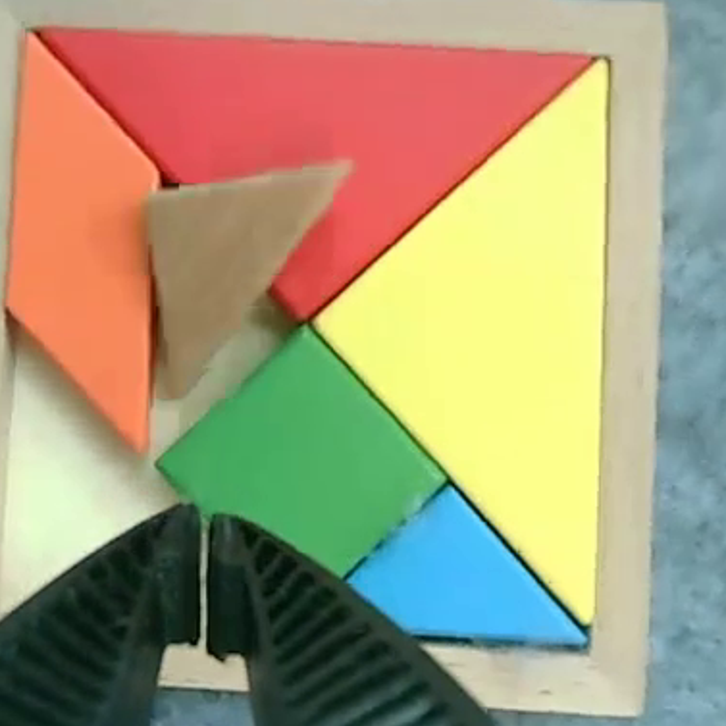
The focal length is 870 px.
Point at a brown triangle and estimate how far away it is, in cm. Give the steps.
Position in the image: (224, 251)
Edge pixels: (147, 203), (267, 290)
Size in the image = √((267 − 147)² + (290 − 203)²) = 148 px
Real size ≈ 2.5 cm
Depth = focal length × real size ÷ size in the image = 870 × 2.5 ÷ 148 = 14.7 cm
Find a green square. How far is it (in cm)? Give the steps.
Position in the image: (301, 453)
Edge pixels: (232, 395), (373, 548)
Size in the image = √((373 − 232)² + (548 − 395)²) = 208 px
Real size ≈ 3.5 cm
Depth = focal length × real size ÷ size in the image = 870 × 3.5 ÷ 208 = 14.6 cm
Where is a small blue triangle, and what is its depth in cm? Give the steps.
Position in the image: (455, 582)
Edge pixels: (431, 638), (517, 561)
Size in the image = √((517 − 431)² + (638 − 561)²) = 115 px
Real size ≈ 1.9 cm
Depth = focal length × real size ÷ size in the image = 870 × 1.9 ÷ 115 = 14.4 cm
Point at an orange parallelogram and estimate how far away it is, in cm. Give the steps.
Position in the image: (77, 233)
Edge pixels: (10, 239), (146, 247)
Size in the image = √((146 − 10)² + (247 − 239)²) = 136 px
Real size ≈ 2.4 cm
Depth = focal length × real size ÷ size in the image = 870 × 2.4 ÷ 136 = 15.4 cm
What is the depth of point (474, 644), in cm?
14.7
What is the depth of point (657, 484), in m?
0.155
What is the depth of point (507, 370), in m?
0.147
